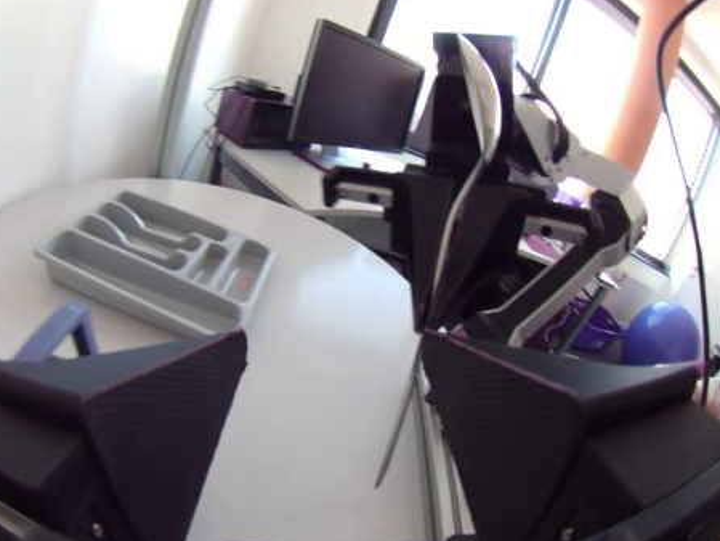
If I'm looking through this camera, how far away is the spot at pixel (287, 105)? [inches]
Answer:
~51.1 in
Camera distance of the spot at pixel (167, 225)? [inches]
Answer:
~25.8 in
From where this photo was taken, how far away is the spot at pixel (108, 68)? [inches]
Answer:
~27.1 in
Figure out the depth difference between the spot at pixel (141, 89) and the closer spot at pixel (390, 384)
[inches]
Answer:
~14.1 in
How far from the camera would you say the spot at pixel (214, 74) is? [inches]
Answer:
~55.6 in
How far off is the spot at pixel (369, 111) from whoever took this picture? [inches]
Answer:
~54.3 in
